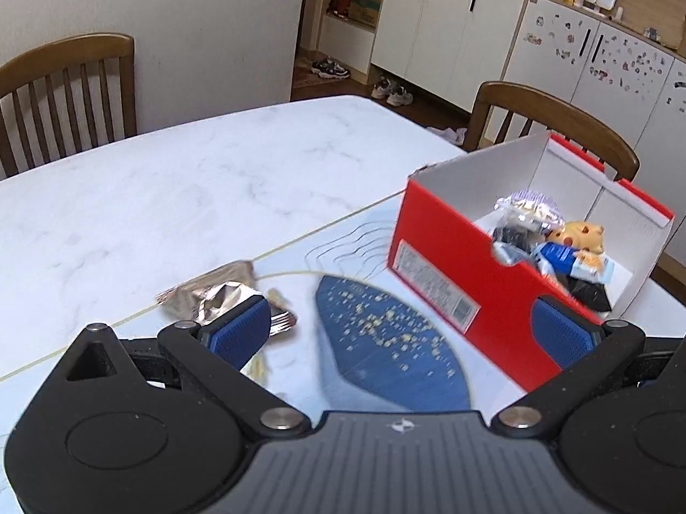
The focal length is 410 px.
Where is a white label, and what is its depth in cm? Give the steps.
Pixel: (410, 265)
Endpoints: (395, 253), (472, 320)
Size in pixels = sqrt((472 - 395)^2 + (320 - 253)^2) = 102 px
Physical size: about 9.7 cm
Depth = focal length * physical size / size in pixels = 410 * 9.7 / 102 = 39.0 cm
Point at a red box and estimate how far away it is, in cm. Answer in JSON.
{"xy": [440, 252], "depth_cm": 34.4}
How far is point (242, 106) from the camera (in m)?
1.31
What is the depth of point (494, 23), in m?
2.04
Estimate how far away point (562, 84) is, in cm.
190.7
